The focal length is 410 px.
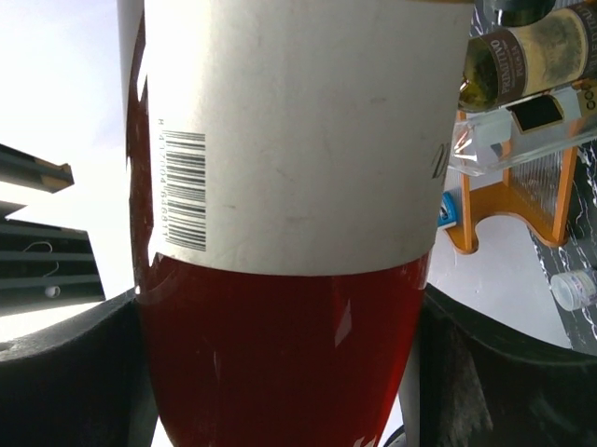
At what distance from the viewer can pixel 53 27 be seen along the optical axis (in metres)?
0.582

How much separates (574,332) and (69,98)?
1.031 meters

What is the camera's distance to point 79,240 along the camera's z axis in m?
2.611

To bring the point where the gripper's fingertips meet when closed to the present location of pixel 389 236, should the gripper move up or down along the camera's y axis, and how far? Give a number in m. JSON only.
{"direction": "up", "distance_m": 0.017}

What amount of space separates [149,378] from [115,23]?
642mm

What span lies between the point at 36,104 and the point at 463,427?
85.5 centimetres

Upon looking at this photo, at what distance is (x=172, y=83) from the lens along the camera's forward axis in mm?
66

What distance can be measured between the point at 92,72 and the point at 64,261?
7.031 feet

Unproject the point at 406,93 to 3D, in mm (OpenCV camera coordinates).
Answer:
(18, -21, 66)

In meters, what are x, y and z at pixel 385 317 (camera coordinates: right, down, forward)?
(0.018, 0.020, 0.084)

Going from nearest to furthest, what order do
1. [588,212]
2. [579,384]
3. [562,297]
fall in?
[579,384] < [588,212] < [562,297]

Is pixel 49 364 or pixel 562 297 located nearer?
pixel 49 364

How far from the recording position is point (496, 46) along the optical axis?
1.214 feet

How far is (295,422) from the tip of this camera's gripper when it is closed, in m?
0.067

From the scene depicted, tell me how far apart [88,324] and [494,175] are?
0.821 metres

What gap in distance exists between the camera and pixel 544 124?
16.74 inches

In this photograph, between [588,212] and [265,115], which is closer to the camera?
[265,115]

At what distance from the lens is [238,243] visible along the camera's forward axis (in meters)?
0.071

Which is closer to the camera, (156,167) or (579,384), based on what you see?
(579,384)

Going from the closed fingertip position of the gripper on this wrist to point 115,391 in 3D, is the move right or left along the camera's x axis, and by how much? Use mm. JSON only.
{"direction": "left", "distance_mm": 37}

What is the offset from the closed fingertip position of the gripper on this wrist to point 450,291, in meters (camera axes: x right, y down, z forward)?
(0.330, 0.128, 0.708)

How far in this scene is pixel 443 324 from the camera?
90 millimetres

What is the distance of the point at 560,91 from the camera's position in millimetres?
418

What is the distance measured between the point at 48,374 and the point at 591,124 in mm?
528

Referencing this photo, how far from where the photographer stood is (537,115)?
0.423 metres

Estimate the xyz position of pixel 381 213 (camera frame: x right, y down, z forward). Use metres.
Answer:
(0.015, -0.002, 0.073)

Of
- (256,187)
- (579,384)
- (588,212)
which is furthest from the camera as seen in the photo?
(588,212)
